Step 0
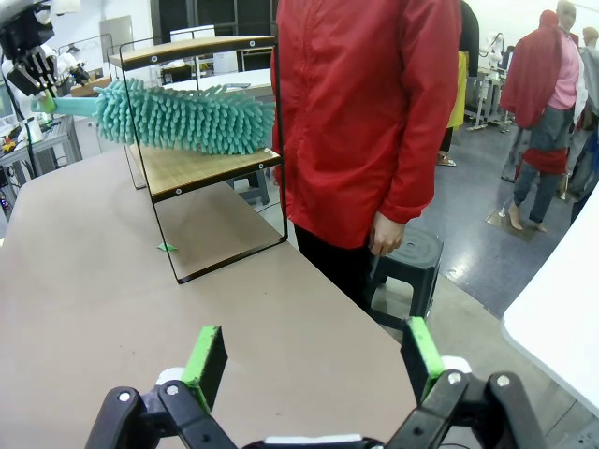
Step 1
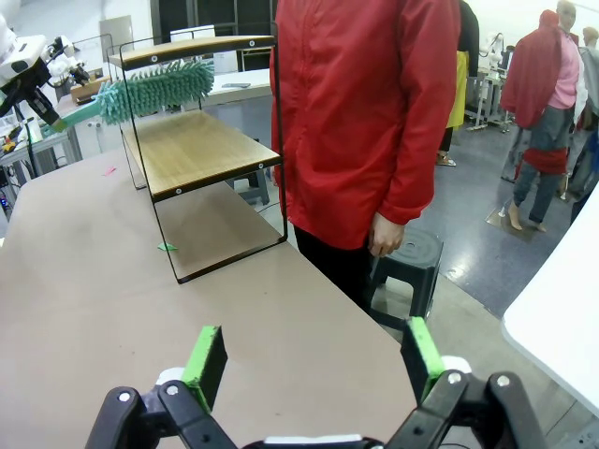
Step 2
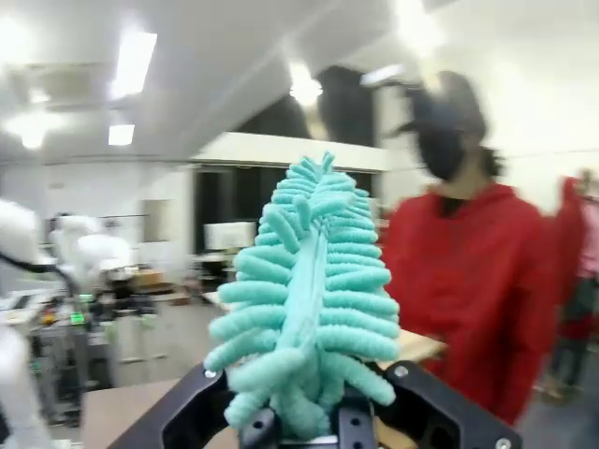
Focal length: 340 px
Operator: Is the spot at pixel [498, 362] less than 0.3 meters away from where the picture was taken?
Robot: no
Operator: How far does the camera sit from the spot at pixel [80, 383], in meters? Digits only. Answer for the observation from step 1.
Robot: 0.352
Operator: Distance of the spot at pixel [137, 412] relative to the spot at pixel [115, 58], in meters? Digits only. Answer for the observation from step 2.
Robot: 2.658
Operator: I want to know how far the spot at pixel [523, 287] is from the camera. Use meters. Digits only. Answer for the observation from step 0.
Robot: 1.566
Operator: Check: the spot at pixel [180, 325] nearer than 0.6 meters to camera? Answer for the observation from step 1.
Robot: yes
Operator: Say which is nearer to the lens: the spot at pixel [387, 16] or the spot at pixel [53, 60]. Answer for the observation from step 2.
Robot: spot at pixel [387, 16]
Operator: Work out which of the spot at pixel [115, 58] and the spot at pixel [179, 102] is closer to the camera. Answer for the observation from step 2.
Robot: spot at pixel [115, 58]
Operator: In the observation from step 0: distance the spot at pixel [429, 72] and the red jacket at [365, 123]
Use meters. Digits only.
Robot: 0.153
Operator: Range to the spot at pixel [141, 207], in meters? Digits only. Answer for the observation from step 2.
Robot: 5.213
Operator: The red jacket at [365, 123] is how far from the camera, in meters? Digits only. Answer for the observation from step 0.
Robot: 0.587
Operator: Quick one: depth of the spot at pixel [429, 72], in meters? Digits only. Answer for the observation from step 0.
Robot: 0.481
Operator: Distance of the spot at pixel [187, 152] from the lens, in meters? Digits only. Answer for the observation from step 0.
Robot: 0.541
